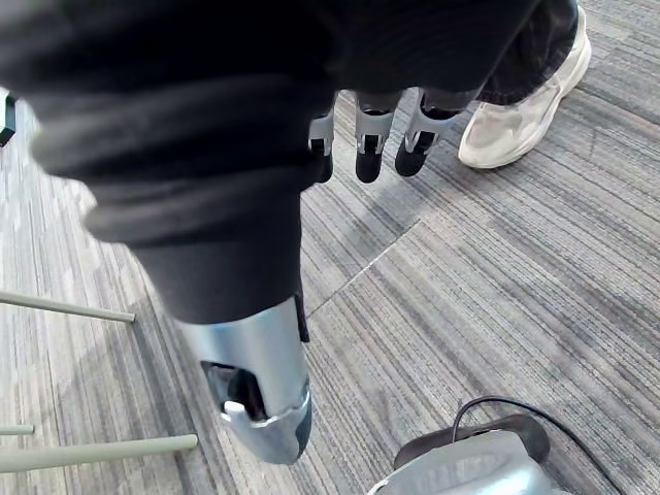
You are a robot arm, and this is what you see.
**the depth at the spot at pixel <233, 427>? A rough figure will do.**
8 centimeters

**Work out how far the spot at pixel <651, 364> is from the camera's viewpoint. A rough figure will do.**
36 centimeters

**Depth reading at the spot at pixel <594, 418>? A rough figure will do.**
36 centimeters

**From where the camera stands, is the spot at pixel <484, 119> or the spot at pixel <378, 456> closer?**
the spot at pixel <378, 456>

